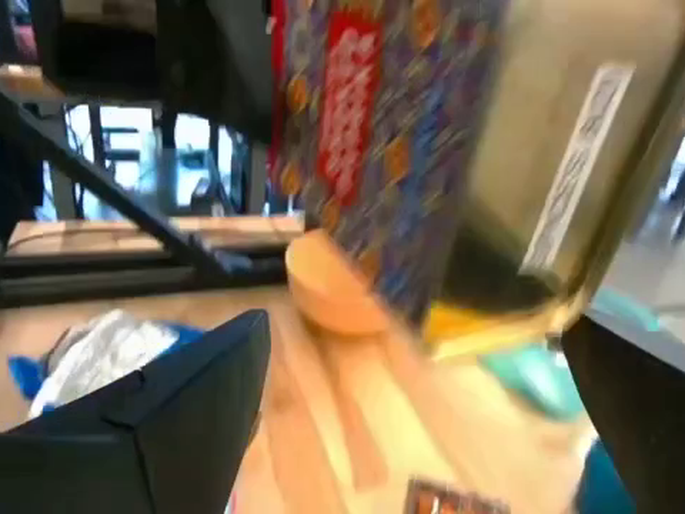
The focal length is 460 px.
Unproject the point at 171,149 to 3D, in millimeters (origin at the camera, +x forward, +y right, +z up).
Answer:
(2821, -996, 635)

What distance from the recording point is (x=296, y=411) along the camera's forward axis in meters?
0.412

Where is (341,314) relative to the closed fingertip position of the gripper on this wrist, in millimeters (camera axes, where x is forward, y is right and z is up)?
(355, -20, -39)

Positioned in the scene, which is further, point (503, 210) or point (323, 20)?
point (323, 20)

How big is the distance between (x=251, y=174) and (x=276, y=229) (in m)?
0.902

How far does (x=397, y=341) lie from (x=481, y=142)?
46.9 cm

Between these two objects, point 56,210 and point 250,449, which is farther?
point 56,210

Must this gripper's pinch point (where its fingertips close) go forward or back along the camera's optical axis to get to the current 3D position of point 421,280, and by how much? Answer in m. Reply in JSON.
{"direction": "back", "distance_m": 0.036}

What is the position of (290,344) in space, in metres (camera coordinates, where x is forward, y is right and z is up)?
(0.488, -0.053, -0.090)

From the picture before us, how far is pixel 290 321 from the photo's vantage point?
0.521m

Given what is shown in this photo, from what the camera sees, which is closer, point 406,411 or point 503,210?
point 503,210

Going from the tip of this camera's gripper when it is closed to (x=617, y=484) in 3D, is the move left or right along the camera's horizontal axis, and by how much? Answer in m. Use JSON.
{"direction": "right", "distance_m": 0.172}

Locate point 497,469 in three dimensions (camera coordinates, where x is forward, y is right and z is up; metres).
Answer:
(0.381, 0.131, -0.178)

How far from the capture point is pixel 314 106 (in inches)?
3.81

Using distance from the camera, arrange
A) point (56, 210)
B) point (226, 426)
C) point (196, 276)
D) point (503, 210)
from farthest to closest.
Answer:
point (56, 210)
point (196, 276)
point (226, 426)
point (503, 210)

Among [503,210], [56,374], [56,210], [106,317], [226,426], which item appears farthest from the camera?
[56,210]

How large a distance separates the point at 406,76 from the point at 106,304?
0.513 meters

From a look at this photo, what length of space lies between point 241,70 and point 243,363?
7.2 centimetres

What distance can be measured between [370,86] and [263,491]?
0.338 m

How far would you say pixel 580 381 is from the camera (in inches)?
3.77

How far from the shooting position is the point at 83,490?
2.06 inches

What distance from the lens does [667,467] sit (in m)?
0.070

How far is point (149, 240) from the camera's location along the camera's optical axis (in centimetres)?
61.4

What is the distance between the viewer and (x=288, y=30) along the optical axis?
104 mm

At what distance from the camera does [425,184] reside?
6.9 centimetres

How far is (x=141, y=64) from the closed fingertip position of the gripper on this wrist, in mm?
139

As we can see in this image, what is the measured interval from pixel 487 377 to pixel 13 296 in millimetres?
480
